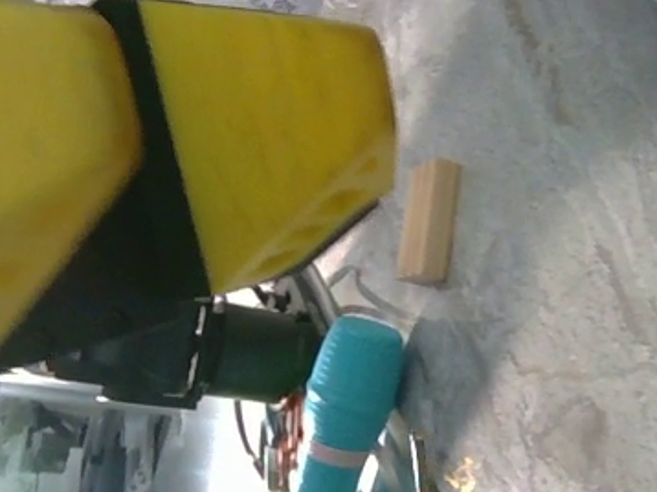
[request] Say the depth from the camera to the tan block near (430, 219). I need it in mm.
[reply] Close to 354 millimeters.
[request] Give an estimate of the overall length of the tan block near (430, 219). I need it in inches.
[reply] About 2.5 inches, I think.
